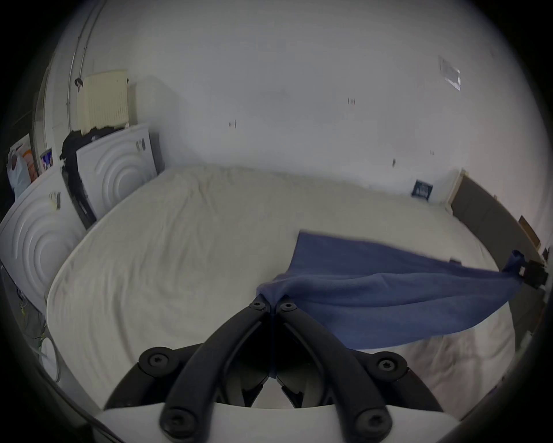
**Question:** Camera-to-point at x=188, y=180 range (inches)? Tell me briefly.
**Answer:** Somewhere near 28.1 inches.

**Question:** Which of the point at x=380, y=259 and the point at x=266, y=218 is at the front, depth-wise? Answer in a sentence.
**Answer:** The nearer one is the point at x=380, y=259.

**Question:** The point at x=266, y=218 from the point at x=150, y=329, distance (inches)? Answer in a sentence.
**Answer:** My estimate is 17.3 inches.

